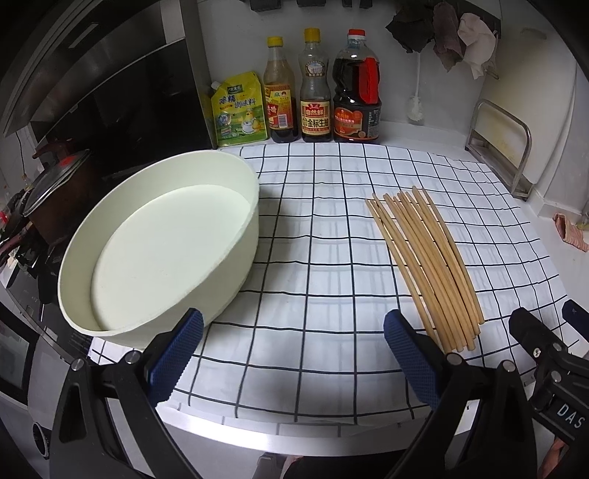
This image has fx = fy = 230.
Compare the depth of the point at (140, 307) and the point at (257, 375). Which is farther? The point at (140, 307).
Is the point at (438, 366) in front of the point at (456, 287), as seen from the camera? Yes.
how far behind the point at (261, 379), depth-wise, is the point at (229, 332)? About 3.4 centimeters.
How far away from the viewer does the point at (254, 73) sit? About 39.8 centimeters.
